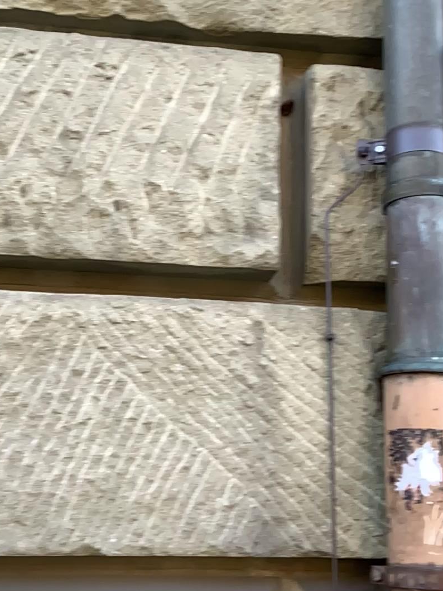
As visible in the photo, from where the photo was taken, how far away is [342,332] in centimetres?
161

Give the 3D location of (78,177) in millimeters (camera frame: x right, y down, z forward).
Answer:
(-256, -211, 1587)

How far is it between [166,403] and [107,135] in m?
0.50

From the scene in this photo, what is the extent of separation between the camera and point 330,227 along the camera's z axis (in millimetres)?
1705

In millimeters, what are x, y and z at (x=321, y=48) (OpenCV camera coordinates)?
(209, -519, 1850)

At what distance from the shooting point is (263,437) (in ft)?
5.07

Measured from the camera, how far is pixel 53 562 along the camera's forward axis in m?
1.52

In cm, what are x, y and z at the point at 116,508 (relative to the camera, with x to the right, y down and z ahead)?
(-18, 35, 148)

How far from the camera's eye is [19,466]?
4.82 feet

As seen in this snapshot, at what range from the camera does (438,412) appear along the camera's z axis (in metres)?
1.49

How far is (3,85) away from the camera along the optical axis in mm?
1610

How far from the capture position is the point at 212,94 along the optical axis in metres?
1.67

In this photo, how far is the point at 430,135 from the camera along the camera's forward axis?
1.59 meters

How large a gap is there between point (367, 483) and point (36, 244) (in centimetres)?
72

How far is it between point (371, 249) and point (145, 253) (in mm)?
430
